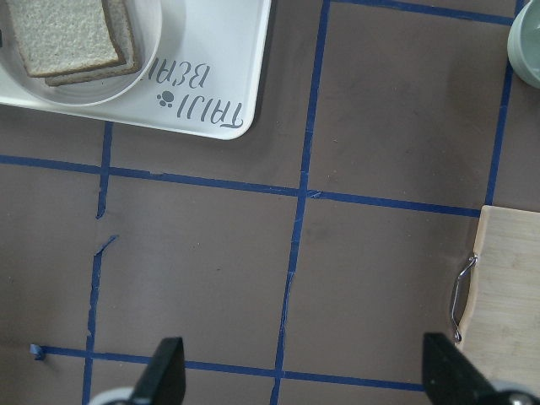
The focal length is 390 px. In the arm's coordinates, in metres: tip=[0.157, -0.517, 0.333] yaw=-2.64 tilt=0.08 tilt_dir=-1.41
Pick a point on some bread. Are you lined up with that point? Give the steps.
Bread: pixel (62, 37)
Going straight down, the gripper lands at: (275, 240)
Gap right in the picture ≈ -0.225 m
Gap up in the picture ≈ 0.233 m
Picture right, in the arm's axes = (cos(yaw), sin(yaw)) = (cos(-2.64), sin(-2.64)) = (-0.877, -0.481)
Picture up, in the arm's axes = (-sin(yaw), cos(yaw)) = (0.481, -0.877)
Move = gap right · picture right + gap up · picture up = -0.225 · (-0.877, -0.481) + 0.233 · (0.481, -0.877) = (0.309, -0.096) m
New position = tip + move = (0.157, -0.517) + (0.309, -0.096) = (0.466, -0.613) m
Distance to move = √(0.309² + (-0.096)²) = 0.324 m
Lined up (within 0.02 m)? 0.324 ≥ 0.02, so no
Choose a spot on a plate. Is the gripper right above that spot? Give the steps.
Plate: pixel (68, 97)
Going straight down, the gripper lands at: (275, 240)
Gap right in the picture ≈ -0.242 m
Gap up in the picture ≈ 0.180 m
Picture right, in the arm's axes = (cos(yaw), sin(yaw)) = (cos(-2.64), sin(-2.64)) = (-0.877, -0.481)
Picture up, in the arm's axes = (-sin(yaw), cos(yaw)) = (0.481, -0.877)
Move = gap right · picture right + gap up · picture up = -0.242 · (-0.877, -0.481) + 0.180 · (0.481, -0.877) = (0.299, -0.041) m
New position = tip + move = (0.157, -0.517) + (0.299, -0.041) = (0.456, -0.558) m
Distance to move = √(0.299² + (-0.041)²) = 0.302 m
Lined up (within 0.02 m)? 0.302 ≥ 0.02, so no
